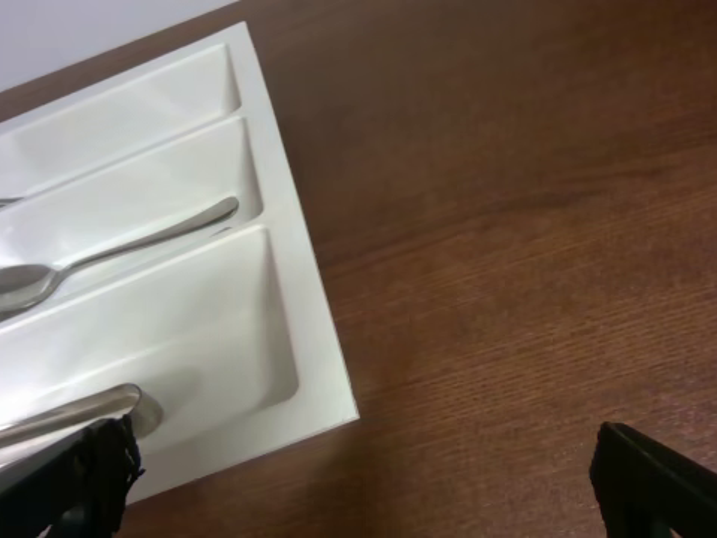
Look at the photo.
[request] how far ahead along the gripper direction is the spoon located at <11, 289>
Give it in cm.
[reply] 20.1 cm
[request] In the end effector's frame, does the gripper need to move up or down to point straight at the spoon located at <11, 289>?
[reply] down
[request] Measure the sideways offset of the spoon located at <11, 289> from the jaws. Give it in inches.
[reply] 8.8 in left
